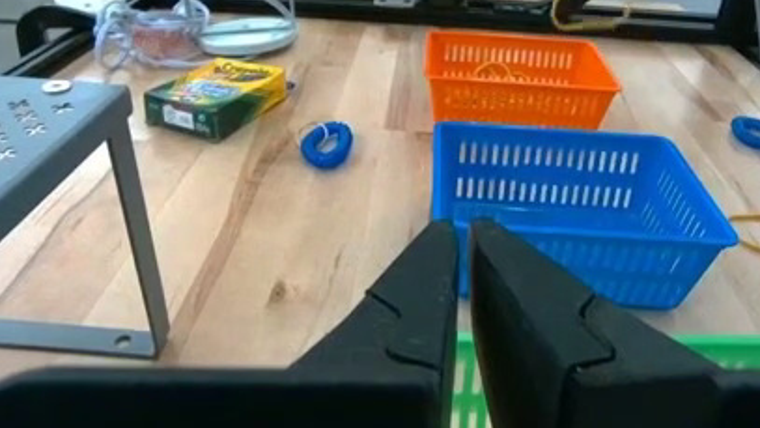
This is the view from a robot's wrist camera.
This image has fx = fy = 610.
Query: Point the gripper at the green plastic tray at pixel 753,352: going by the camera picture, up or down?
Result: down
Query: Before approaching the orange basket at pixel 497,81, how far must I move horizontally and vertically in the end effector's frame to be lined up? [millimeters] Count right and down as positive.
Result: [56, 63]
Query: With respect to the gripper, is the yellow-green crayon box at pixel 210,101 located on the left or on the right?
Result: left
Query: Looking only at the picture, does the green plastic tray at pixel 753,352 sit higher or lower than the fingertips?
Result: lower
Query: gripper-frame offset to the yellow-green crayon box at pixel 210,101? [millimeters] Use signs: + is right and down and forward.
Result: [-165, 80, 352]
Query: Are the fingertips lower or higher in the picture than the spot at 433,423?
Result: higher
